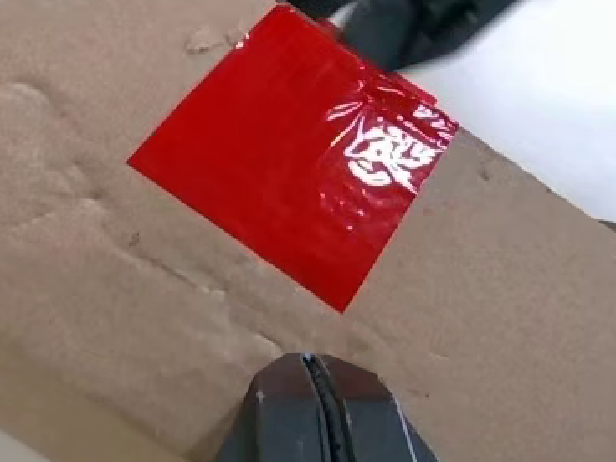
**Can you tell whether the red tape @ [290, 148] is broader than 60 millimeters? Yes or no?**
No.

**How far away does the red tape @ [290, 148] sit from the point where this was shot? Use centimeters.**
11.6

